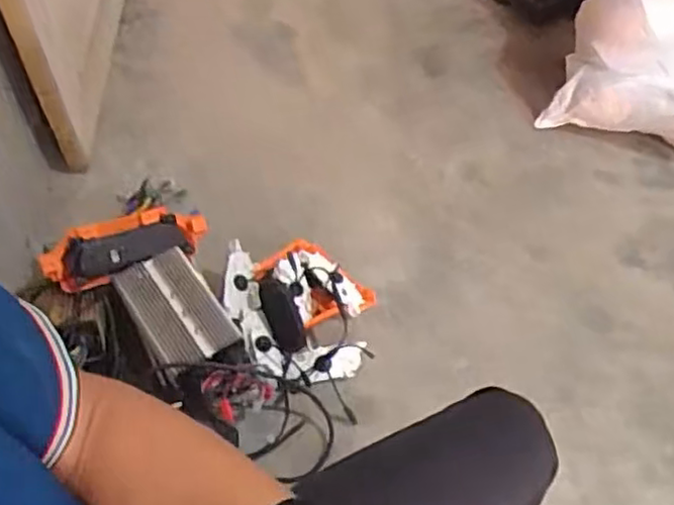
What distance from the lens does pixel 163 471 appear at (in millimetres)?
355

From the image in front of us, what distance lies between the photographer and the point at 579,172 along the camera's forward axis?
57.44 inches

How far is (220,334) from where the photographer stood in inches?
42.04

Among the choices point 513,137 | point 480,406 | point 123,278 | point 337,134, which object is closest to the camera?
point 480,406

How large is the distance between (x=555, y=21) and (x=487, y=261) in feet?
2.541

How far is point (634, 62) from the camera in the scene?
1358 mm

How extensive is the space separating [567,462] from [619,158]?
28.48 inches

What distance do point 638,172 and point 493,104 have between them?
37.2cm

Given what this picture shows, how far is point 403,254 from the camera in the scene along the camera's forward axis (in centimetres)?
141.2

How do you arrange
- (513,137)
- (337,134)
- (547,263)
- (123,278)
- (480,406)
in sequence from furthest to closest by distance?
(337,134) > (513,137) > (547,263) > (123,278) > (480,406)

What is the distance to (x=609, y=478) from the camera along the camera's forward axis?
3.450ft

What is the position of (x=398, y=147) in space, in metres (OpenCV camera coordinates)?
(0.148, -0.251, 1.609)

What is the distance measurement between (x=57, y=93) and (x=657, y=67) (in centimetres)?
119.2

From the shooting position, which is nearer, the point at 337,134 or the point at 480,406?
the point at 480,406

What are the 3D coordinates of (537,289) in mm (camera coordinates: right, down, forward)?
(384, 71, 1271)

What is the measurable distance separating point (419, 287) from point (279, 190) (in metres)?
0.528

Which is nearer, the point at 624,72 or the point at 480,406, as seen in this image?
the point at 480,406

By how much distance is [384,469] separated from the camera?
1.907 feet

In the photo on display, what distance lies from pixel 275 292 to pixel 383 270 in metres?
0.291

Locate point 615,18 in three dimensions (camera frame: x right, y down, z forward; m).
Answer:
(0.567, -0.476, 1.340)

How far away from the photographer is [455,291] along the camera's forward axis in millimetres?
1287

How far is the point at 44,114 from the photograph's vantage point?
1.341m

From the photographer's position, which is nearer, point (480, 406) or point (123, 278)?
point (480, 406)
